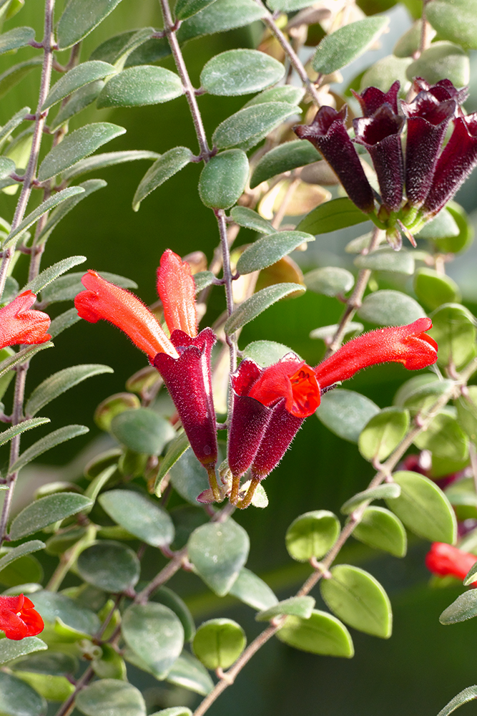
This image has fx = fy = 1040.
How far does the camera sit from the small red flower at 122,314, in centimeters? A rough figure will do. That's 18 cm.
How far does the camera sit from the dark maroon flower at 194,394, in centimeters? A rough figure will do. That's 18 cm.
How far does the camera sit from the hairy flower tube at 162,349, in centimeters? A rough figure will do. That's 19 cm.
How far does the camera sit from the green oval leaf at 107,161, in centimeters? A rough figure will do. That's 21 cm.
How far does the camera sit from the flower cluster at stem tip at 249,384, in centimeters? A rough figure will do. That's 17 cm.
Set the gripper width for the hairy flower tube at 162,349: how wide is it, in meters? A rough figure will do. Looks like 0.01 m.
